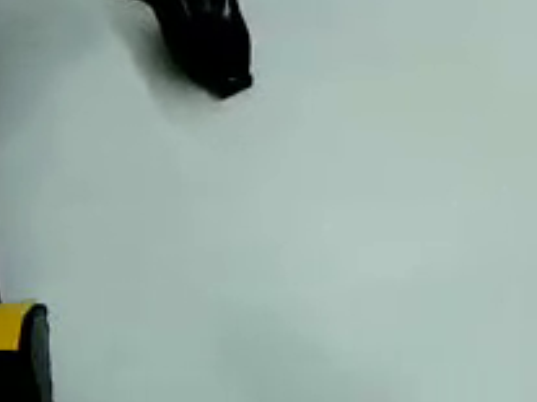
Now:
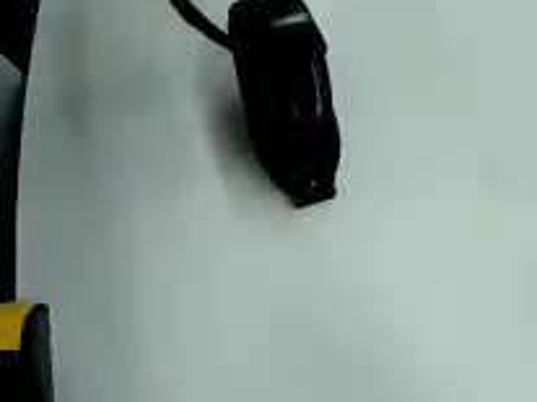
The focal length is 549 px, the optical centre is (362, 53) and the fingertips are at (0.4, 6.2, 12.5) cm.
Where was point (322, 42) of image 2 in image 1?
out of view
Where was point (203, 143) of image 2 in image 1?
[128, 70]
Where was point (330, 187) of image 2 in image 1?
[247, 77]
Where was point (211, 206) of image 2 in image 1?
[144, 114]
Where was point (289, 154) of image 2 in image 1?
[205, 55]
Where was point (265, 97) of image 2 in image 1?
[179, 4]
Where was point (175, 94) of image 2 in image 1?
[97, 41]
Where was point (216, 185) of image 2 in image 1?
[143, 95]
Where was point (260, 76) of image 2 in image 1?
out of view
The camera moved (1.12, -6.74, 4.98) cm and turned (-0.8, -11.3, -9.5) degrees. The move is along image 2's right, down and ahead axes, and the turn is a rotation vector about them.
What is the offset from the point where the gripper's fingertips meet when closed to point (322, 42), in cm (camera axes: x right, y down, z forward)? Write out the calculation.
In image 1: out of view, so can't triangulate
Depth by eye ≈ 27.5 cm
Right of the camera = (x − centre x) × depth ÷ focal length = (322 − 362) × 27.5 ÷ 549 = -2.0 cm
Down from the camera = (y − centre y) × depth ÷ focal length = (42 − 53) × 27.5 ÷ 549 = -0.6 cm
Offset = (right, down, depth) − fingertips = (-2.0, -0.6, 27.5) − (0.4, 6.2, 12.5) = (-2.4, -6.8, 15.0) cm
Would closing now pinch that exact spot? no
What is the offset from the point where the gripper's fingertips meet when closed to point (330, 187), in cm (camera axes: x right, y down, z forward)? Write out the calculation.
In image 1: (247, 77)
Lens distortion: small
Without the rotation = (247, 77) rotated by (0.8, 11.3, 9.5) degrees = (355, 59)
Disparity in y = 59 − 187 = -128 px
Pixels from centre = 59 − 53 = 6 px
Depth = (focal length × move down − pixels from centre × move ahead) ÷ disparity = (549 × (-6.74) − 6 × 4.98) ÷ (-128) = (-3700.26 − 29.88) ÷ (-128) = -3730.14 ÷ (-128) = 29.1 cm
Right of the camera ≈ -1.8 cm
Down from the camera ≈ 7.3 cm
Offset = (right, down, depth) − fingertips = (-1.8, 7.3, 29.1) − (0.4, 6.2, 12.5) = (-2.2, 1.1, 16.6) cm
Would closing now pinch that exact spot? no
